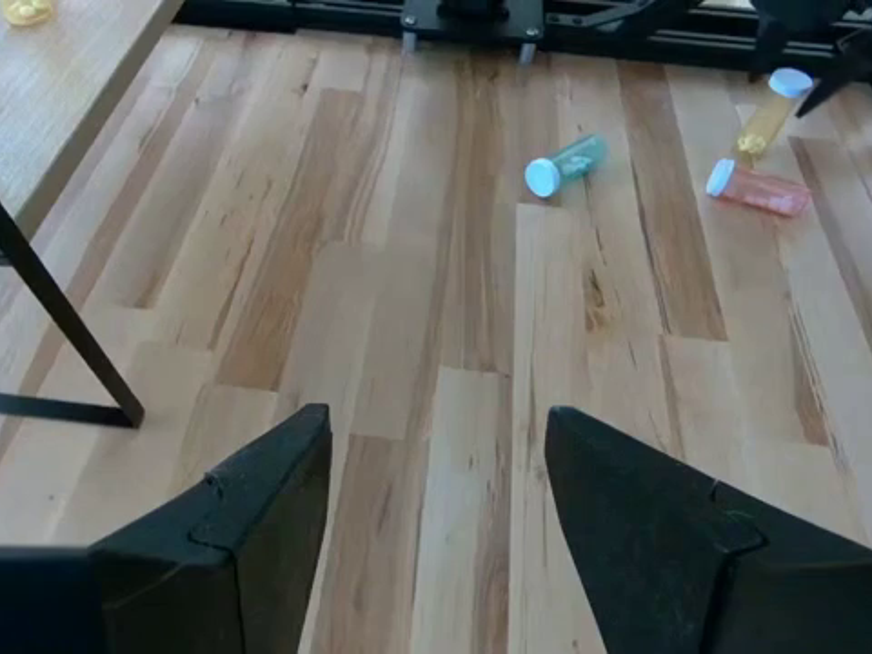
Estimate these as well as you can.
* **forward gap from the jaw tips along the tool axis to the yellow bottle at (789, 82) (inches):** 14
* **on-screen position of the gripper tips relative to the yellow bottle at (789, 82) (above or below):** below
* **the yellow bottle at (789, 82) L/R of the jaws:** right
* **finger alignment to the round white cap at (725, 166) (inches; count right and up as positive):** [9, 1]
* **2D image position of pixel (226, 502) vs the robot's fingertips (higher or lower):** lower
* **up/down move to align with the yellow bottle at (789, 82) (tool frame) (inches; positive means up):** 3
